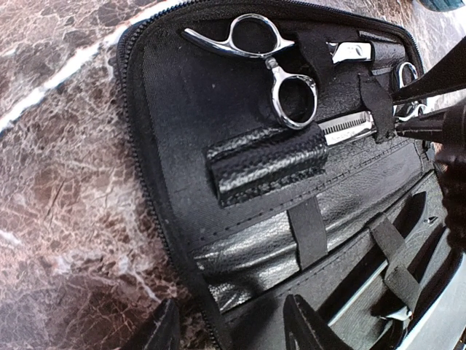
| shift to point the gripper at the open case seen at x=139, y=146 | 3.1 cm to the left / 6.4 cm up. |
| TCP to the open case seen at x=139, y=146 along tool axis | 1.2 cm. |
